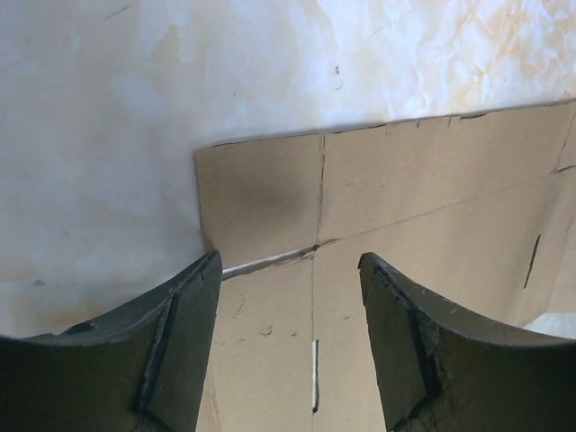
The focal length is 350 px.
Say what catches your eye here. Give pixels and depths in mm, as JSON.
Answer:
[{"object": "creased sheet", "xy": [414, 207], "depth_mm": 217}]

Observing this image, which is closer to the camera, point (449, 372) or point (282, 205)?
point (449, 372)

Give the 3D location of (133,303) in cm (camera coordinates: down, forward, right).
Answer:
(2.3, 9.2, -4.2)

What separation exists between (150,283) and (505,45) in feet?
0.791

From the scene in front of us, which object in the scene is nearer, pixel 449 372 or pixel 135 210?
pixel 449 372

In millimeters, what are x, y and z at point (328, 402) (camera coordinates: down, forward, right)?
(125, 235, 24)

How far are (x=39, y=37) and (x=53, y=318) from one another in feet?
0.307

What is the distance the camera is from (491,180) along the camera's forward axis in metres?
0.255

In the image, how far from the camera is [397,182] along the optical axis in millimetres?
201

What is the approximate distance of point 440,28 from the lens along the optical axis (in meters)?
0.181

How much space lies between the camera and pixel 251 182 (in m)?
0.152

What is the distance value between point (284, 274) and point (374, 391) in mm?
148

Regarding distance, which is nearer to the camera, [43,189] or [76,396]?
[76,396]

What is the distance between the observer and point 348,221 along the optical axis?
0.625 feet

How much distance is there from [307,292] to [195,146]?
99 mm

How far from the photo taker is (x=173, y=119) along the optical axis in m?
0.127

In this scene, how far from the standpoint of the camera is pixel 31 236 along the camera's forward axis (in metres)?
0.115

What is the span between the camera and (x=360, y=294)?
21.6 centimetres
